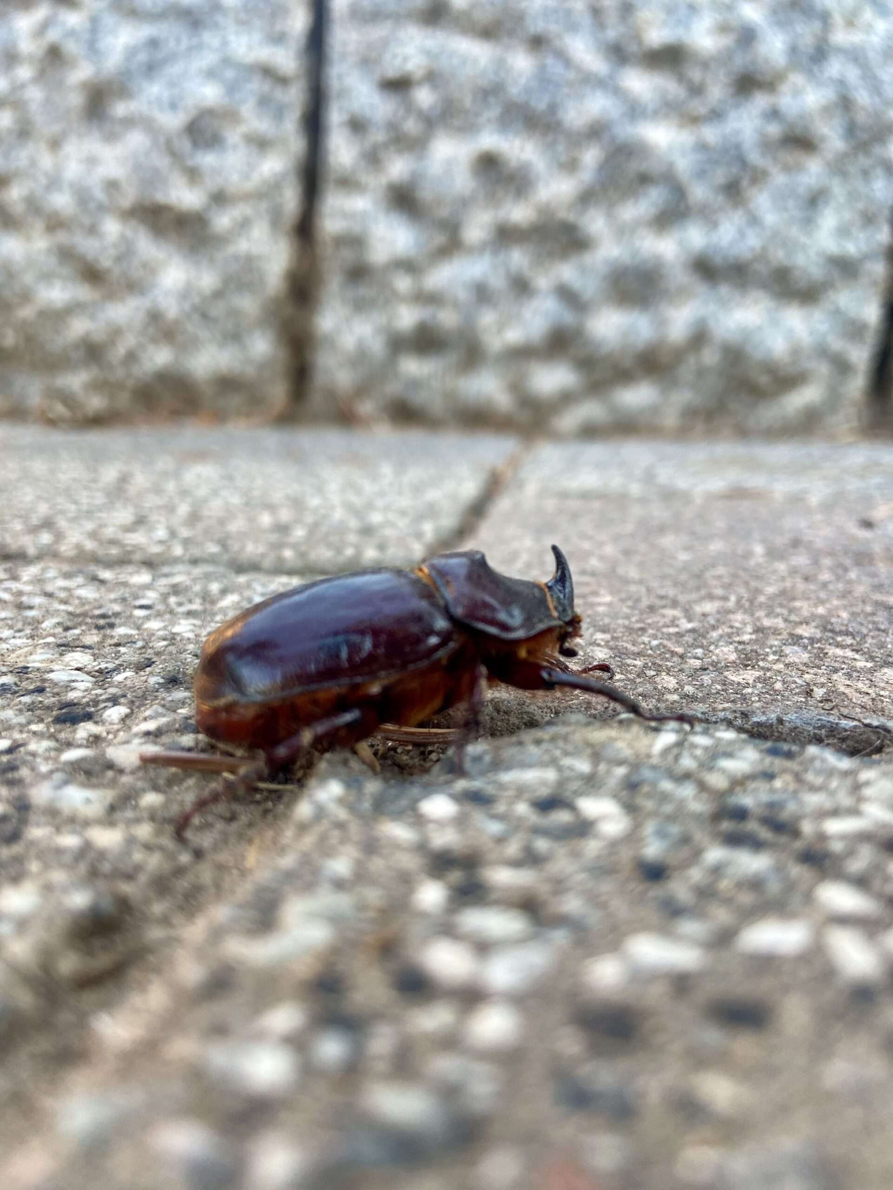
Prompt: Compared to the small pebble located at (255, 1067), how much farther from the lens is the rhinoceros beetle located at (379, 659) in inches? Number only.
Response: 1.1

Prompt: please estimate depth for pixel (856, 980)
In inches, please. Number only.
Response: 2.4

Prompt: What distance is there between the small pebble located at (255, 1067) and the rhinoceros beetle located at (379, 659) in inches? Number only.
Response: 1.4

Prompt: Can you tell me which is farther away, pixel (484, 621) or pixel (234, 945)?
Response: pixel (484, 621)

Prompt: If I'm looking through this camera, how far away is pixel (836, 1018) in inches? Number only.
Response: 2.3

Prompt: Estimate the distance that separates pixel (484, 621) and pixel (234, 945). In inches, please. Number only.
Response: 1.5

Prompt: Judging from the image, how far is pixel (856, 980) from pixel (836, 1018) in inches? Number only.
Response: 0.1

